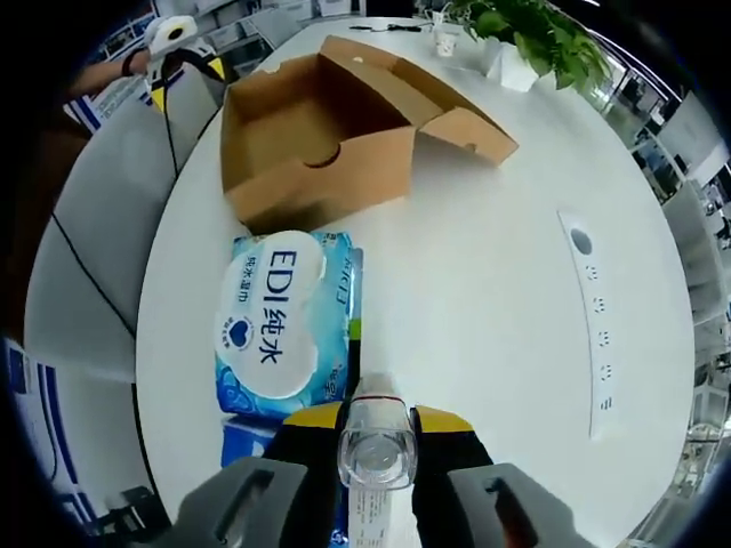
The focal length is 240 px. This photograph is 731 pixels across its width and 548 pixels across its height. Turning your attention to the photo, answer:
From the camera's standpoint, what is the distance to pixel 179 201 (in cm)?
24.8

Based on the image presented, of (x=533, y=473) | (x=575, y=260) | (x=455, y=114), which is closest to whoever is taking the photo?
(x=455, y=114)

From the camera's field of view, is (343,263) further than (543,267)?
No

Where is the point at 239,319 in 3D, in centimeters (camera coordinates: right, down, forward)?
(-8.7, 1.5, 13.4)

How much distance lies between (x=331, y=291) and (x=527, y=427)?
218 millimetres

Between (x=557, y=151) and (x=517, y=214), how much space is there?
22.9cm

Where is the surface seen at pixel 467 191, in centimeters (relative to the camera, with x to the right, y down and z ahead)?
(10.2, -11.7, 24.1)

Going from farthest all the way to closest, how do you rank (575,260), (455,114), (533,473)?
(575,260) → (533,473) → (455,114)

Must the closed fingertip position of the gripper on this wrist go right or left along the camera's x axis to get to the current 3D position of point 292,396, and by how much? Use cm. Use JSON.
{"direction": "left", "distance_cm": 6.1}

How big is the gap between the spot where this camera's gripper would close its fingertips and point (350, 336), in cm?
7.9

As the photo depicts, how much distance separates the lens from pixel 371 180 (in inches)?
7.65

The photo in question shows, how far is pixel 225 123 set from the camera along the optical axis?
0.174 metres

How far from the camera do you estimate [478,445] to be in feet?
0.225

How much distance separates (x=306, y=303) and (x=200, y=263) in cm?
18.1

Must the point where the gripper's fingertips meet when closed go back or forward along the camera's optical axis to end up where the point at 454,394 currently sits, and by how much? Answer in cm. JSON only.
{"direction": "forward", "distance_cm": 5.8}

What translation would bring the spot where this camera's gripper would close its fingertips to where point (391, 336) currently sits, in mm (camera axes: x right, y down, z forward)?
(0, -21, 72)

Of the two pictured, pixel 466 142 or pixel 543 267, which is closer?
pixel 466 142

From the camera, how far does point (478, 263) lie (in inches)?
8.55

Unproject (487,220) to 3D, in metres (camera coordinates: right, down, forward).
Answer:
(0.117, -0.079, 0.231)

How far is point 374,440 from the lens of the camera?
0.068 m

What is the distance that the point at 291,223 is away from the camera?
199 mm

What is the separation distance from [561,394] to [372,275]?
231mm

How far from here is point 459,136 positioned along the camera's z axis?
6.69 inches

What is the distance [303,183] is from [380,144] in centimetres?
6.6

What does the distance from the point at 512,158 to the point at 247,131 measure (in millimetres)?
403

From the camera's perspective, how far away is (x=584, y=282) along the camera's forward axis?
213 mm

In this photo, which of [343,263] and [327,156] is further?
[327,156]
